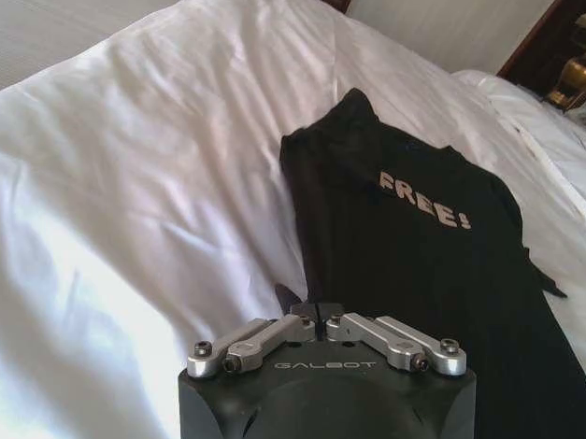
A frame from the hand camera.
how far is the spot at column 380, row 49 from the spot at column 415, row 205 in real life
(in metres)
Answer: 0.850 m.
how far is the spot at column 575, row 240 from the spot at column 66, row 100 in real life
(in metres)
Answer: 0.891 m.
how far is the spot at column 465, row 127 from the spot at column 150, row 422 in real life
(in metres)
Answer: 0.998 m.
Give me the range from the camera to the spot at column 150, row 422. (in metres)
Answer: 0.223 m.
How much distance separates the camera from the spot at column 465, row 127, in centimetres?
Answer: 97.2 cm.
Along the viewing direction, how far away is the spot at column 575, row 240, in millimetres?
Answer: 729 mm.
